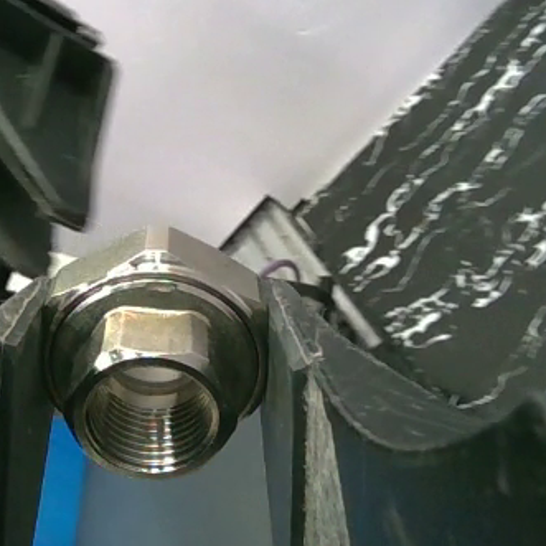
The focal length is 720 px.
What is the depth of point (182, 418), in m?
0.121
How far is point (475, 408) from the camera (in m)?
0.541
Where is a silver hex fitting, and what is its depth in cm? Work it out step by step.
Location: (157, 312)
Opposite edges: (156, 228), (156, 475)
Size in pixels = 475 - 228 = 247 px
True size ~ 4.3 cm
Depth = focal length * true size / size in pixels = 720 * 4.3 / 247 = 12.5 cm
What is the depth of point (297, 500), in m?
0.099
